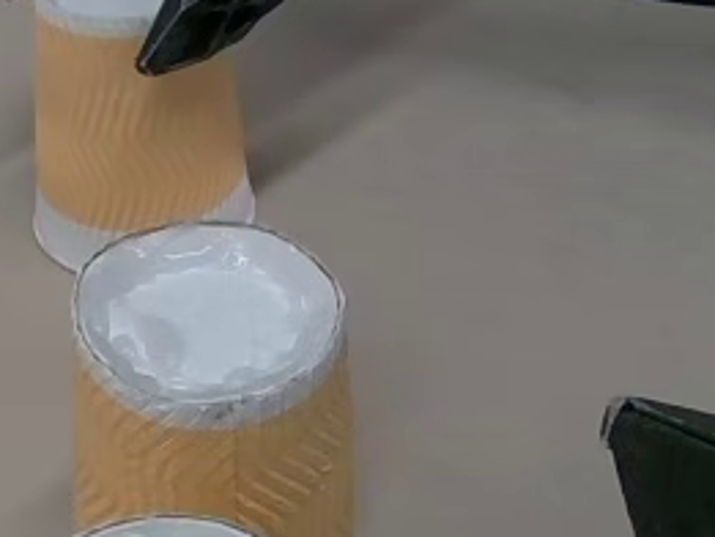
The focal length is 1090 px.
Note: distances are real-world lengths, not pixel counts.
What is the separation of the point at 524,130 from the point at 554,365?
0.113m

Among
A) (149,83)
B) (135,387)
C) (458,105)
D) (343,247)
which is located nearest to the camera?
(135,387)

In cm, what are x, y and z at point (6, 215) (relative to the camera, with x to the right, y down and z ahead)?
(-11.3, -1.8, 34.0)

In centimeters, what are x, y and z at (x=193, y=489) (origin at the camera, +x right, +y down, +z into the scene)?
(-2.9, 3.9, 18.8)

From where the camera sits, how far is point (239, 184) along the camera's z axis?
335 mm

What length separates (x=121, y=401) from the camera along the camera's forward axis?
18.4 centimetres

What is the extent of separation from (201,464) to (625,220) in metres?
0.210

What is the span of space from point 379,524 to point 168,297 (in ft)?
0.299

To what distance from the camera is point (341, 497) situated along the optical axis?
21.6 cm

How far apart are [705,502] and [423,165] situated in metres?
0.287

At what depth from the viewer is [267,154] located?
37.2 centimetres

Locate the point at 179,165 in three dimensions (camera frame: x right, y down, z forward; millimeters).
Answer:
(-51, -29, 310)

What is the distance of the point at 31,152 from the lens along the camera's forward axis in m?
0.368

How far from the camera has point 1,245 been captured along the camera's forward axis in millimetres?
329

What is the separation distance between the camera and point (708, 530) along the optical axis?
9.0 cm

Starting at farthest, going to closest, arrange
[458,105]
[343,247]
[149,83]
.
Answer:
1. [458,105]
2. [343,247]
3. [149,83]

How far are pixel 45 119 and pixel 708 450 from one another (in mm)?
249

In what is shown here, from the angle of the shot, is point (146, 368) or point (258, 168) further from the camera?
point (258, 168)

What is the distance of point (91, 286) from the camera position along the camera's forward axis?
0.656 feet

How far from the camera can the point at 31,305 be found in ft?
1.013

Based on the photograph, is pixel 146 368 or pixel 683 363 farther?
pixel 683 363

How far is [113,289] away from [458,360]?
0.129 m

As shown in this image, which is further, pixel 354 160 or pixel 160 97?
pixel 354 160
